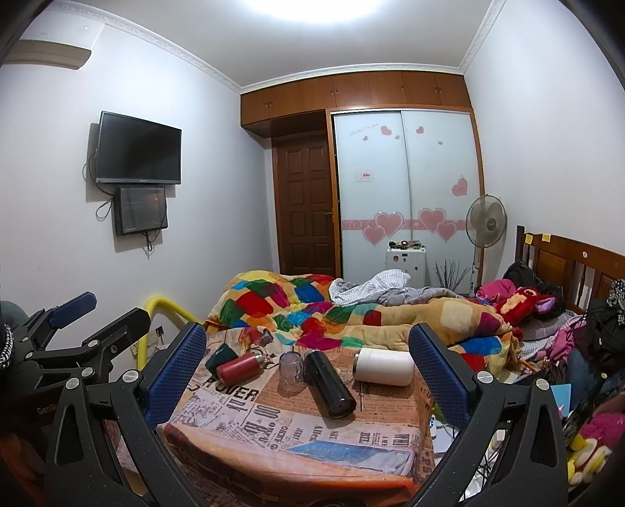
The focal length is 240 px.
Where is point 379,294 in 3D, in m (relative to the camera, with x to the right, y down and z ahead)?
(0.342, 0.166, 1.062)

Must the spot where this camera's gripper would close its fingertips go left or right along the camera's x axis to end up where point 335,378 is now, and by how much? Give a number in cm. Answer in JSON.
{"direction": "right", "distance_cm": 6.5}

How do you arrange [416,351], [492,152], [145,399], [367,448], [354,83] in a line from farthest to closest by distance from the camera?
[354,83], [492,152], [367,448], [416,351], [145,399]

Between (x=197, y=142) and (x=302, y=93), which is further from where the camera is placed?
(x=302, y=93)

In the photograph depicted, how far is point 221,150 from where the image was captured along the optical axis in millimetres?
2145

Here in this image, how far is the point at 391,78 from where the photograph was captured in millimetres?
1854

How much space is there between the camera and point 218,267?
2.158 meters

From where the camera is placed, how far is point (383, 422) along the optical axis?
1.264ft

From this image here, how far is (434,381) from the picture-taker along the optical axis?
0.083m

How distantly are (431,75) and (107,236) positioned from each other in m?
3.112

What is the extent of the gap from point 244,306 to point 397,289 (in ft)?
2.297

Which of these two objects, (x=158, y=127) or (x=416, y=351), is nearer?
(x=416, y=351)

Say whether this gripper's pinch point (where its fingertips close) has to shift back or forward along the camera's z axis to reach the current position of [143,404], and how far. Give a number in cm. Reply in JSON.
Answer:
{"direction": "back", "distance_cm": 7.0}

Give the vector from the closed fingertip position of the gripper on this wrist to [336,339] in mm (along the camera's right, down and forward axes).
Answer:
(120, 279, 760)

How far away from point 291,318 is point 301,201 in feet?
7.314

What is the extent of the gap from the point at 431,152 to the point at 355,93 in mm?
969

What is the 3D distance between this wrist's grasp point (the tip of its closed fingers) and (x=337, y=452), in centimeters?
38.4

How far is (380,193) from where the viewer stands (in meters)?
2.218

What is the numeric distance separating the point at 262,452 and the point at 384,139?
2482 millimetres

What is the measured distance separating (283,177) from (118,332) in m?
3.207

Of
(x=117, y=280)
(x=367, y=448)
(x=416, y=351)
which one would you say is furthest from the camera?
(x=117, y=280)

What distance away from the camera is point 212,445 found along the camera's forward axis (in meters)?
0.350

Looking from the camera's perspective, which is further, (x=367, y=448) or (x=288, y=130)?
(x=288, y=130)

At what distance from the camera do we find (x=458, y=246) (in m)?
2.025

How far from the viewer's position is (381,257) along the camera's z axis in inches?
91.10

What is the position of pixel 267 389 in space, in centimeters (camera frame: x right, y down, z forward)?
(-9.3, 32.4, 53.0)

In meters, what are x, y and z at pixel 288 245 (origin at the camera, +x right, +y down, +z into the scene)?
(-0.218, -0.164, 3.264)
